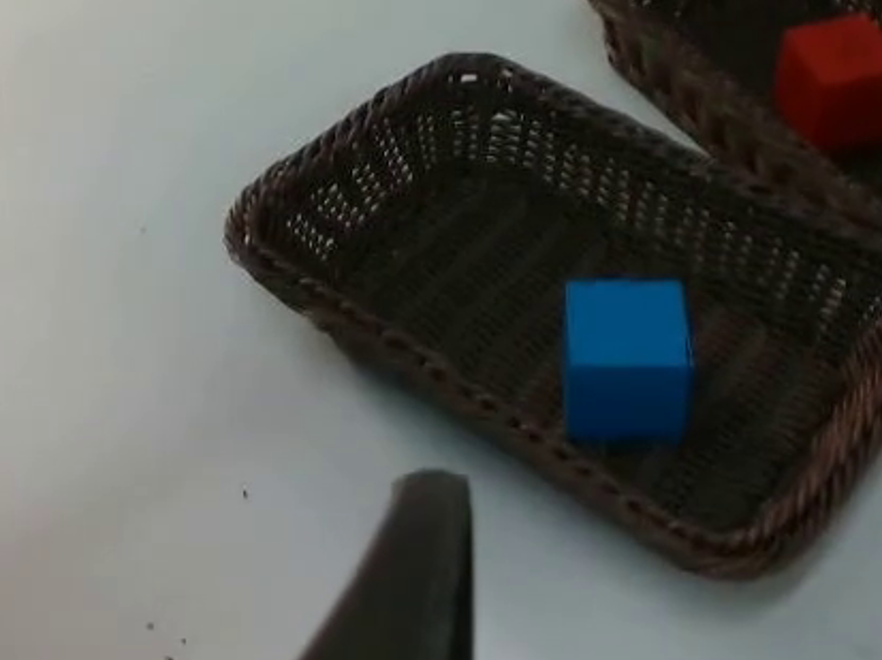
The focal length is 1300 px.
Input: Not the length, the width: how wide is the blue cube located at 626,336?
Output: Approx. 5.1 centimetres.
